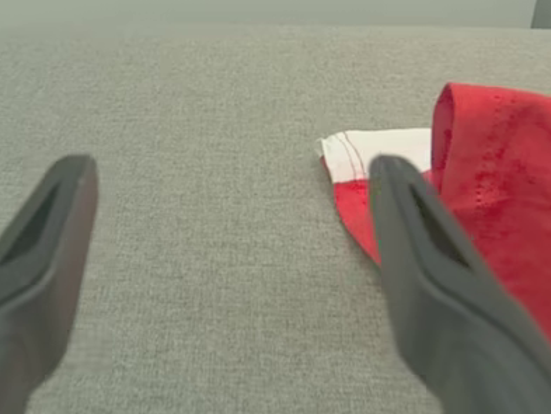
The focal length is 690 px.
> Let me know whether the point at (x=391, y=32) is farther from the camera than 45 inches.
no
> Which of the two, the point at (x=161, y=101) or the point at (x=191, y=215), is further from the camera?
the point at (x=161, y=101)
> depth from camera for the point at (x=422, y=289)
Say it as you would aloud.
three inches
> What distance separates the point at (x=303, y=329) from the point at (x=391, y=32)? Say it as you would aloud.
twelve inches
